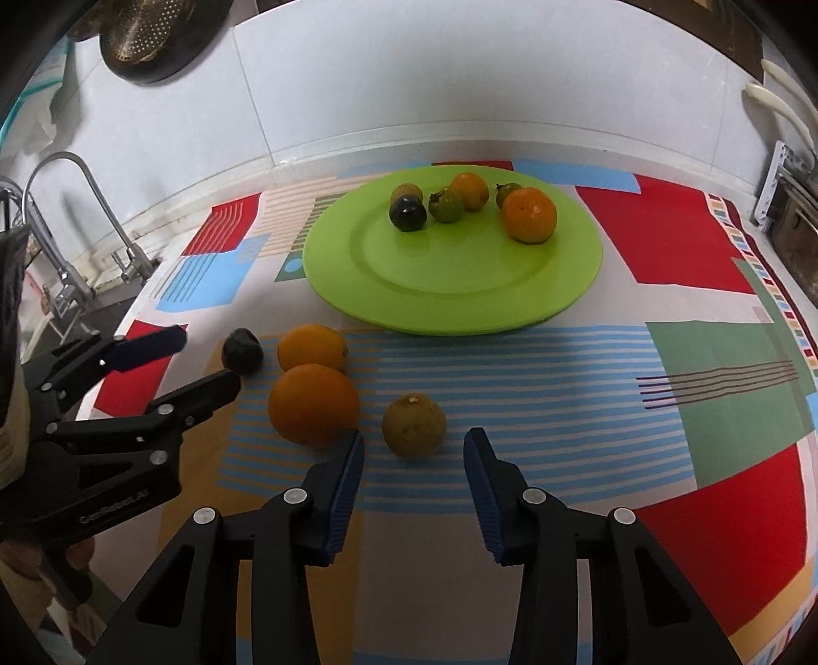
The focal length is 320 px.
Express the location of the dark plum relative to the camera as a 3D vector in inches, with the axes being x right, y down, z forward.

-0.2, -4.0, 8.6

